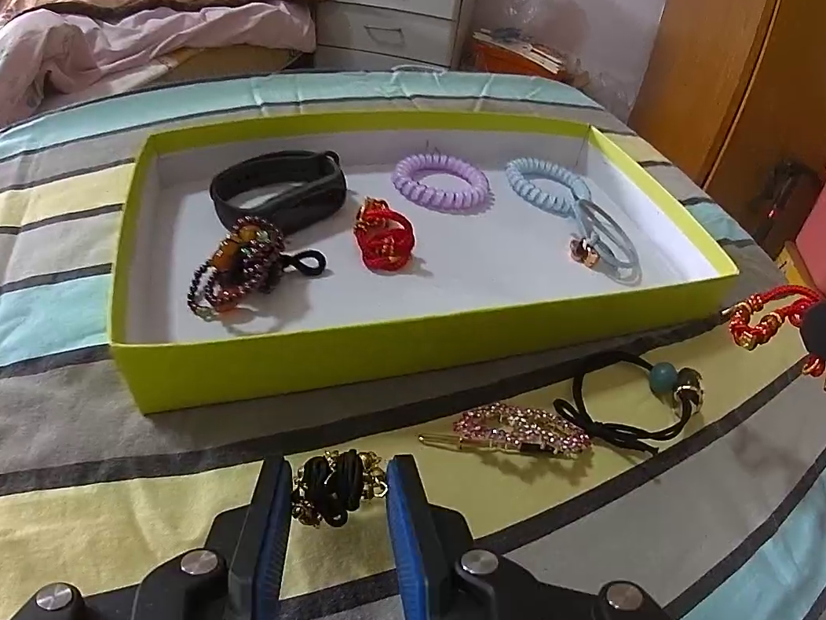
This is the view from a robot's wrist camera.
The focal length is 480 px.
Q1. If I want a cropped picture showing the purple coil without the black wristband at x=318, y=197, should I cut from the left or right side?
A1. left

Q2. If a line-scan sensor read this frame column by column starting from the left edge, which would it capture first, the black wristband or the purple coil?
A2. the black wristband

